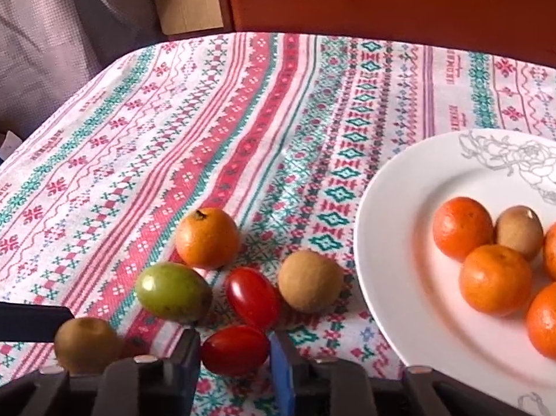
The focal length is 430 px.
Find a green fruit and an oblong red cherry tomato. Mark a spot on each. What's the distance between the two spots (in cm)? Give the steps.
Green fruit: pixel (175, 292), depth ~ 19.0 cm
Oblong red cherry tomato: pixel (253, 298), depth ~ 18.9 cm
Difference across the image ~ 3.5 cm
Depth difference = 19.0 - 18.9 = 0.1 cm
Distance = sqrt(difference across the image**2 + depth difference**2) = sqrt(3.5**2 + 0.1**2) = 3.5 cm
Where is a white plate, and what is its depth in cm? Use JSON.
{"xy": [543, 174], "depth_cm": 22.2}
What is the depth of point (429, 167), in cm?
23.5
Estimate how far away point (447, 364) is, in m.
0.15
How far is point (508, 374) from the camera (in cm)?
14.6
